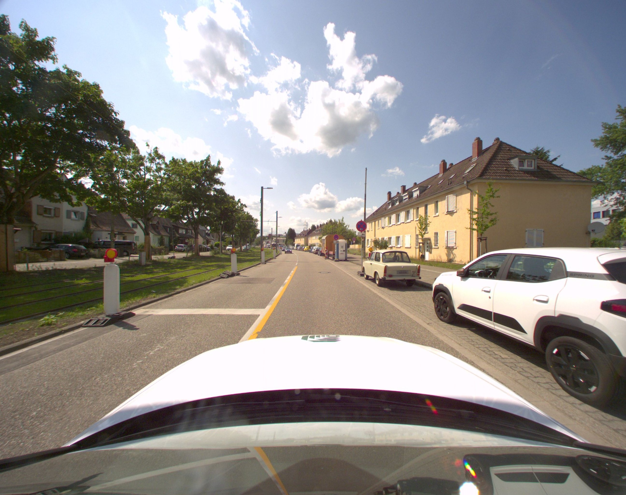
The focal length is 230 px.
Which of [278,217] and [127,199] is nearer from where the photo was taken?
[127,199]

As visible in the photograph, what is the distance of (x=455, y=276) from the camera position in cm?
443

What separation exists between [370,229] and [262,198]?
21.2 metres

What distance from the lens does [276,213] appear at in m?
56.3

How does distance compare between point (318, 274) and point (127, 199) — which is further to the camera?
point (127, 199)

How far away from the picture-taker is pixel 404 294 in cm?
750

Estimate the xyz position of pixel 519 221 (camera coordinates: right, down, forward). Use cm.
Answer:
(1460, -177, 1691)

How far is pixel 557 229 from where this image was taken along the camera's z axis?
17093mm

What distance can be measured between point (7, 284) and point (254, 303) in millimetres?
11254

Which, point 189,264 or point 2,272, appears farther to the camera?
point 189,264

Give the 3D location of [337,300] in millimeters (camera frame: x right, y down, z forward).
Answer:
(606, 1571, 6890)

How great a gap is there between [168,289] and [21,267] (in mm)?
11611

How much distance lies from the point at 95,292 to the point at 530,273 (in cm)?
1184

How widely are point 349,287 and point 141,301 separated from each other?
6594mm

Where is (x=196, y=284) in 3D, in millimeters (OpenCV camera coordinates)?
(-5038, 1567, 9786)

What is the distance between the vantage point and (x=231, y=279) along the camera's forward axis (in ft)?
37.5

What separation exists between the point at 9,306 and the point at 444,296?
10.7 m

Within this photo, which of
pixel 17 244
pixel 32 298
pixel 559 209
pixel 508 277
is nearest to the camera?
pixel 508 277

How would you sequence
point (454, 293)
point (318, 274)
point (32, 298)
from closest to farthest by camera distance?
point (454, 293), point (32, 298), point (318, 274)

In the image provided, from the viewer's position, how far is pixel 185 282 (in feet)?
33.1

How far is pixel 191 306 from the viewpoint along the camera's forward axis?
6.26 metres

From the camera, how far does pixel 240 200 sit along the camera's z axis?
51446mm

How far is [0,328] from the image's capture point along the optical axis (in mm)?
4638
